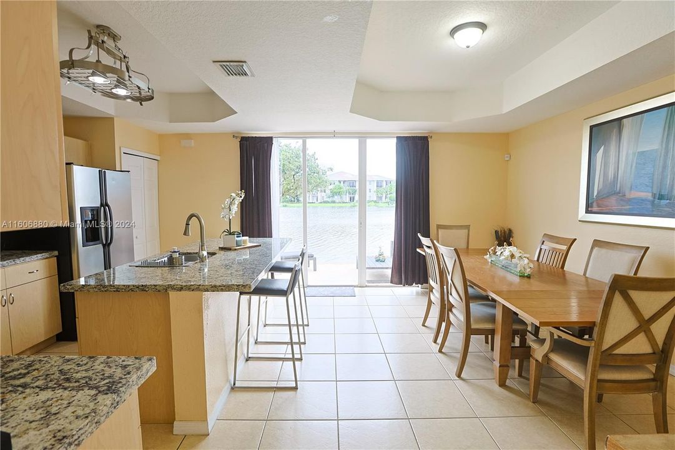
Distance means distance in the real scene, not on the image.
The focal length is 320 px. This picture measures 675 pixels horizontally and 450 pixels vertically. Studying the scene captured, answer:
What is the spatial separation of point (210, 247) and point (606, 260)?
3512 millimetres

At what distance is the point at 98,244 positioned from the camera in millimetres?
3328

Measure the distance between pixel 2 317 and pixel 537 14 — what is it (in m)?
4.71

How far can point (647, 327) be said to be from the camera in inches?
64.4

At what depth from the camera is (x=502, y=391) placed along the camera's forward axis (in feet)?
7.60

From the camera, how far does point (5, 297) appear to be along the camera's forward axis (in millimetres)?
2594

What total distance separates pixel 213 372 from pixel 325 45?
88.9 inches

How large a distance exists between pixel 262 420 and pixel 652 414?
8.21 feet

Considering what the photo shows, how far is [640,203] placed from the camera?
8.91 feet

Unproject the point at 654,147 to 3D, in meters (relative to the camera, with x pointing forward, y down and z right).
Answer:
(2.59, -0.63, 2.58)

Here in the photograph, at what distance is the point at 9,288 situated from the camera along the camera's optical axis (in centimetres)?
263

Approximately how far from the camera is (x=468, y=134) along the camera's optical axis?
482cm

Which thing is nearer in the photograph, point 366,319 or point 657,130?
point 657,130

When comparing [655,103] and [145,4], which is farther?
[655,103]

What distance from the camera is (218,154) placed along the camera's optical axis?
4.79 metres

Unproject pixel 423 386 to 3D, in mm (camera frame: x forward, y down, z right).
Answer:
(2387, 1211, 642)

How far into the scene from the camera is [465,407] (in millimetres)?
2139

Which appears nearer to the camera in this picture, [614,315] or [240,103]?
[614,315]

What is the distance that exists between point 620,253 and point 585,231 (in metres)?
1.00

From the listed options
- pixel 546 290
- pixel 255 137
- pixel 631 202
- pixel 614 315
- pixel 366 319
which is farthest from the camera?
pixel 255 137

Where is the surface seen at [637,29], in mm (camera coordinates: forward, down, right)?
(2072, -1272, 1953)

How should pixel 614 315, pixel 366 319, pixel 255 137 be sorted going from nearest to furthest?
pixel 614 315 → pixel 366 319 → pixel 255 137

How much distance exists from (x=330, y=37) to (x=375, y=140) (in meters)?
2.94
